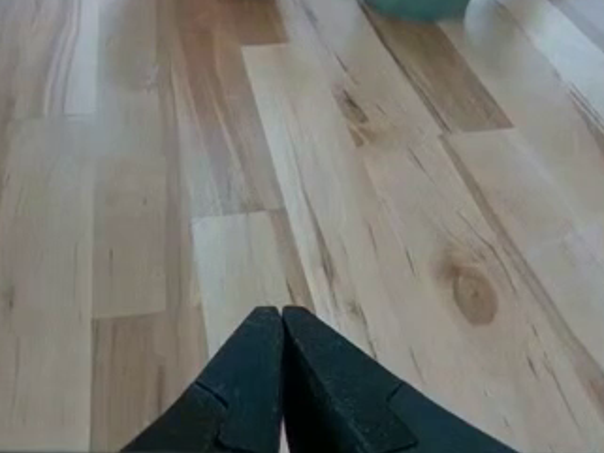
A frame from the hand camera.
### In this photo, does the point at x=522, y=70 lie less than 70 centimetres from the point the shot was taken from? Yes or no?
yes

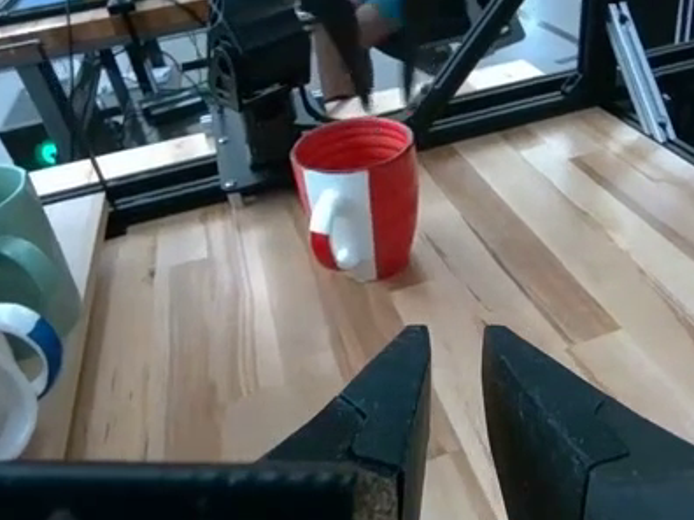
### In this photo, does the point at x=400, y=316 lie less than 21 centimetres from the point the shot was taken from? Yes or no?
no

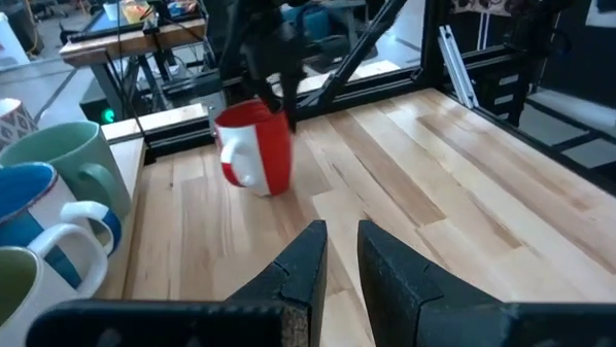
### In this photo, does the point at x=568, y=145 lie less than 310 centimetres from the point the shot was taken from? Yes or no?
yes

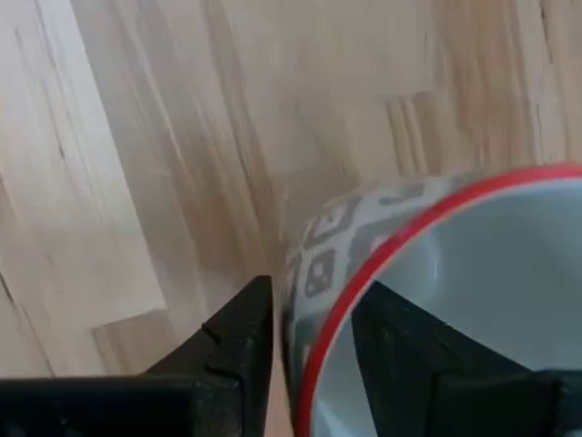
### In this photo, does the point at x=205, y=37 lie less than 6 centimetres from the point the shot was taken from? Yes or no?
no

